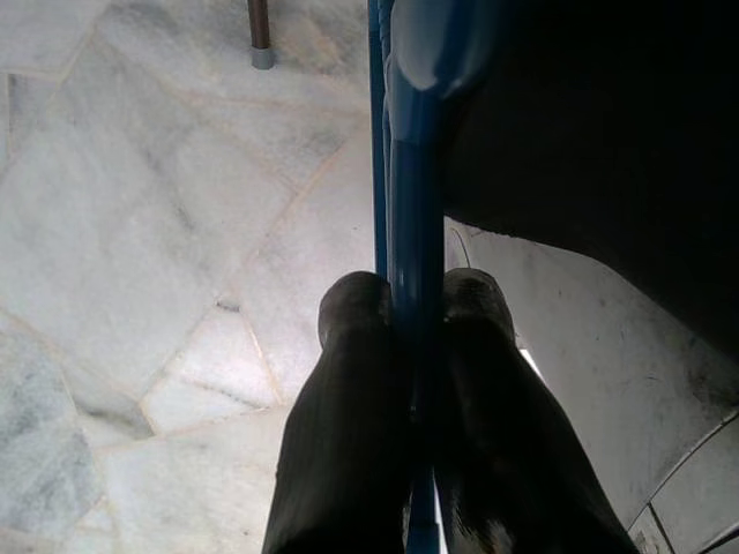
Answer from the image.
(1) What's the range from the camera to the point at (305, 191)?
Solution: ~0.567 m
(2) Find the distance between the pale stone-tiled floor near (139, 231) and the camera.
Solution: ~0.594 m
(3) The point at (424, 245) is it farther from camera than the point at (177, 407)? Write 1 for yes and 0 for no.
Solution: 0
